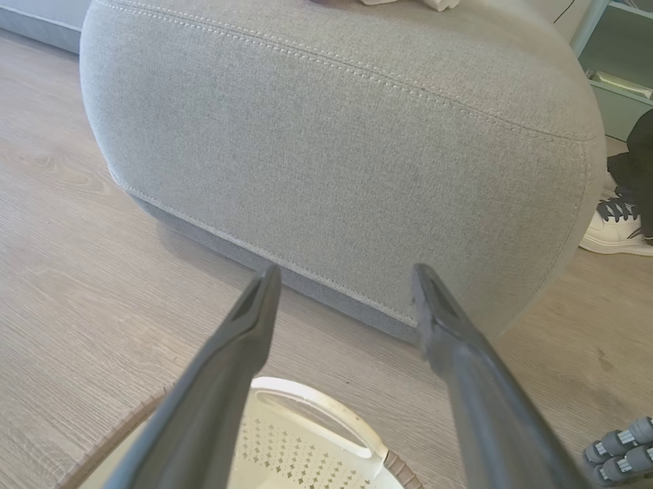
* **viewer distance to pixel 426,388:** 421 millimetres
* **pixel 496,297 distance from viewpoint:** 294 millimetres
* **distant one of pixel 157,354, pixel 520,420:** pixel 157,354
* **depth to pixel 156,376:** 392 millimetres
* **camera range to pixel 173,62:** 304 millimetres
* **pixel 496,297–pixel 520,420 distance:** 267 millimetres
